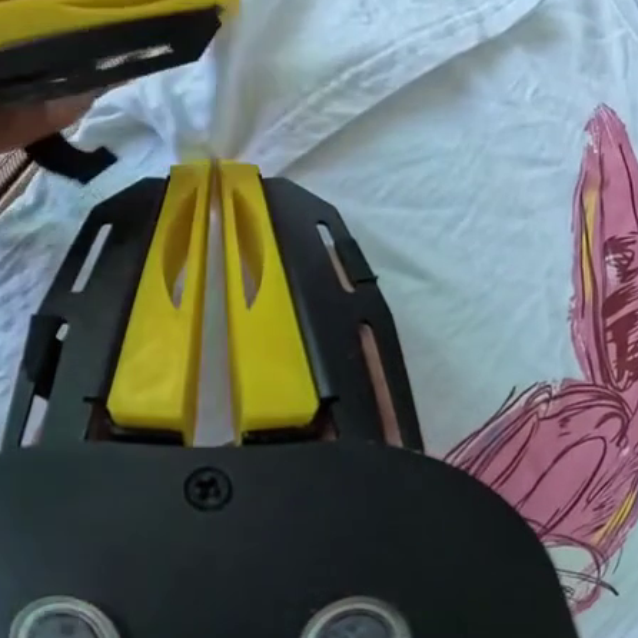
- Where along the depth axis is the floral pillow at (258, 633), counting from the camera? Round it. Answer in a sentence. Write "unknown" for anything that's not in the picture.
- unknown
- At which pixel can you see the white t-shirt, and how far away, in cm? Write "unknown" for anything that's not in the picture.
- (445, 90), 16 centimeters
